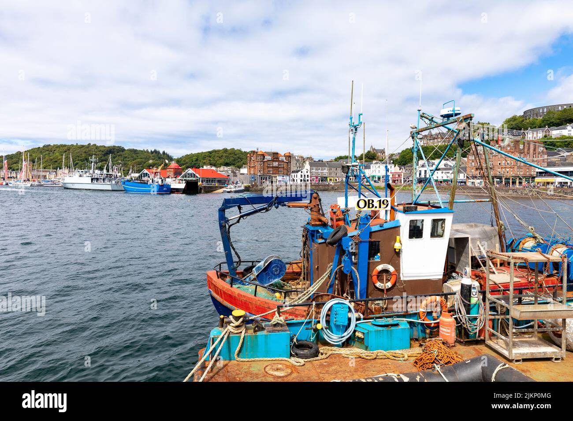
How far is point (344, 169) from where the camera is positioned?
1300 cm

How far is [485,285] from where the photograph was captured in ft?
34.3

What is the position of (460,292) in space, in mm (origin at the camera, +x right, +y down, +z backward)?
(5135, 2427, -9930)

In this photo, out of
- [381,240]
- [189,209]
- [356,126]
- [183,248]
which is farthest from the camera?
[189,209]

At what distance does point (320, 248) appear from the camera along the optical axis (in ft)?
41.3

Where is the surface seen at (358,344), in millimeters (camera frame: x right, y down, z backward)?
(2116, 3942, -9875)

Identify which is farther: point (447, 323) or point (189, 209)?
point (189, 209)

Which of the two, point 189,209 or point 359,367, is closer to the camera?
point 359,367

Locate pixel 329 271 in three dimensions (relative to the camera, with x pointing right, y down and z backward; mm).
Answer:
(1526, 2130, -11820)

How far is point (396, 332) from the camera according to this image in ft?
31.2

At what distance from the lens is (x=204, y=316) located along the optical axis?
17.5m

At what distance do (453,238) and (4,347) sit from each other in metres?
18.8

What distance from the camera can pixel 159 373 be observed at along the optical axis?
40.9ft

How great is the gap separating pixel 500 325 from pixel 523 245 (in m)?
6.48

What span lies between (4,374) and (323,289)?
12.2m

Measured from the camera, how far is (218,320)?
55.7 feet

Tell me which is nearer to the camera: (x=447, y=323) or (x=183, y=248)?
(x=447, y=323)

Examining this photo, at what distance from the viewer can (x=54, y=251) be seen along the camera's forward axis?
30.9 metres

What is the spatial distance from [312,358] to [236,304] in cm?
503

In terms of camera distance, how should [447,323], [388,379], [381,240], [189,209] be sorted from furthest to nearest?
[189,209] → [381,240] → [447,323] → [388,379]

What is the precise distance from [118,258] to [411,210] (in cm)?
2614

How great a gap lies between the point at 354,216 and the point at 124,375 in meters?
12.1

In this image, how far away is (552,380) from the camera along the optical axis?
776 centimetres
